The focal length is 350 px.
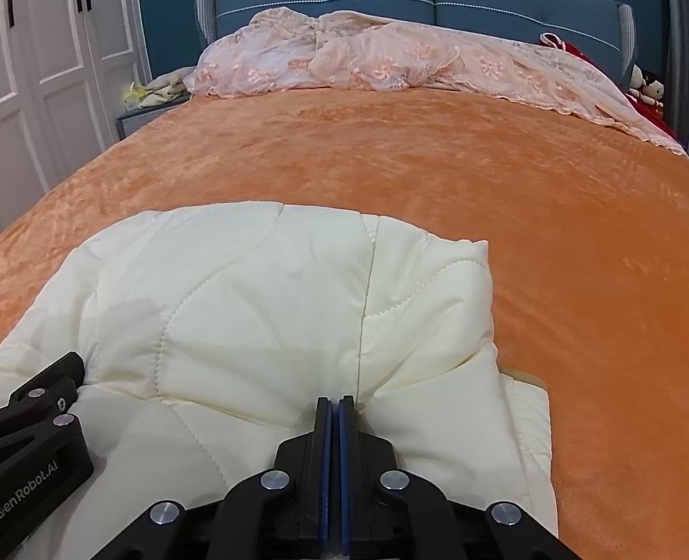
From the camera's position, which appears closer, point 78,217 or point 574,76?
point 78,217

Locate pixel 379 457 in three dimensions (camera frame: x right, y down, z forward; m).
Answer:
(0.009, 0.045, 0.083)

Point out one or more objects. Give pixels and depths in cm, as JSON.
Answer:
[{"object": "orange bedspread", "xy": [597, 236], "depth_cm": 28.8}]

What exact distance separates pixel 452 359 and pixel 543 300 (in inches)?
5.87

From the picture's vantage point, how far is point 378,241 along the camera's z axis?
0.457 feet

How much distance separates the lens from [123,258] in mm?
164

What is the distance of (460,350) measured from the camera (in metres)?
0.113

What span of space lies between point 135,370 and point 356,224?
10.7 centimetres

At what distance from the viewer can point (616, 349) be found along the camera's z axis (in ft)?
0.595

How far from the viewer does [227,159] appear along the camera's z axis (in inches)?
18.25

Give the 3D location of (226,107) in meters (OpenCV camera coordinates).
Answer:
(-0.300, -0.455, 0.816)

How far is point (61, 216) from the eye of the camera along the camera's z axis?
15.43 inches

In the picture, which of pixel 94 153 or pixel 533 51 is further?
pixel 94 153

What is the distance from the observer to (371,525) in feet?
0.198

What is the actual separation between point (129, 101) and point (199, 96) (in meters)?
0.677

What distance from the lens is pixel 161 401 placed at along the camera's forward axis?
11.6cm

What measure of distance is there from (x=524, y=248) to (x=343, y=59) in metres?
0.896

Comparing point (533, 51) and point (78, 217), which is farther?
point (533, 51)
